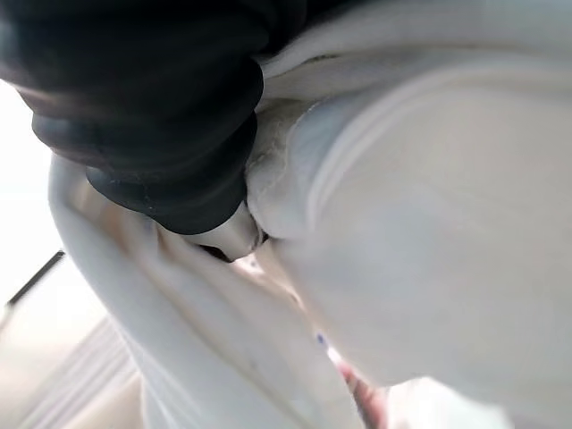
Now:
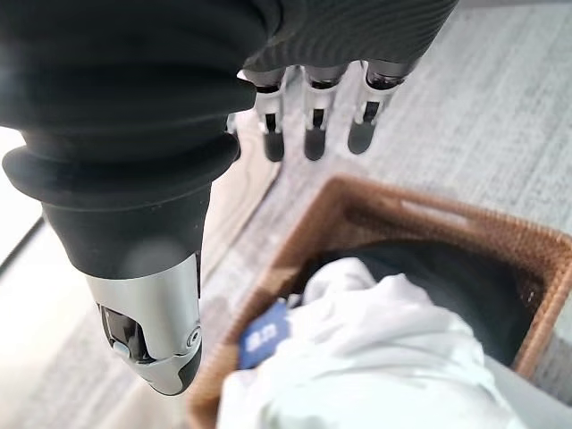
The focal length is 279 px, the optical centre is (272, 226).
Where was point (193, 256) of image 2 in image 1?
on the gripper
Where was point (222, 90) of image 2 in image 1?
on the gripper
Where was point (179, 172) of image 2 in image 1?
on the gripper
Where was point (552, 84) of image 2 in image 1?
out of view
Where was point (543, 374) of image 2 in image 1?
out of view
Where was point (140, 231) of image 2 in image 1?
on the gripper
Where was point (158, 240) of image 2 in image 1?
on the gripper
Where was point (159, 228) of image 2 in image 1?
on the gripper
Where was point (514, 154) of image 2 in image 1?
out of view
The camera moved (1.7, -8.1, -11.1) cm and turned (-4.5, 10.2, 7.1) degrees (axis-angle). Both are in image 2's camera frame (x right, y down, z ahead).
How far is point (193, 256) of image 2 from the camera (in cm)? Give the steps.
Match in image 1: it moves with the camera, so can't triangulate
Depth by eye ≈ 8.7 cm
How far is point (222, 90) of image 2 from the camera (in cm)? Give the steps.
Match in image 1: it moves with the camera, so can't triangulate
Depth by eye ≈ 6.1 cm
